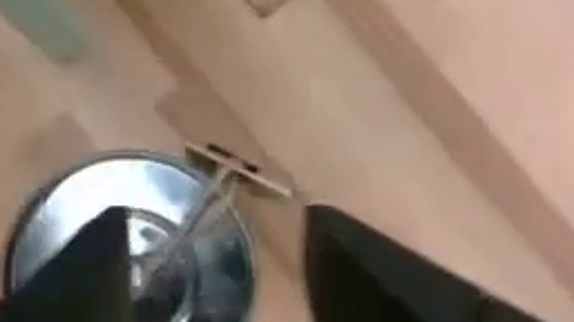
quick check: point (251,99) or the silver candle tin at (179,309) closer to cam?
the silver candle tin at (179,309)
depth from camera for point (56,88)
Write numbers in words.
two hundred ninety-six millimetres
distance from camera to point (479,10)? Write numbers in words.
three hundred four millimetres
Can you estimate how far point (251,99) is from the silver candle tin at (179,309)? Write numbers in words.
one hundred forty-seven millimetres
How far away from the viewer does point (132,34) sit? Write numbers in words.
two hundred ninety-nine millimetres
Tell me the distance between point (132,34) and point (563,278). Write numbers in words.
one hundred ninety-six millimetres
Measure point (56,88) to point (63,48), straight line. Write numbers in words.
twenty millimetres
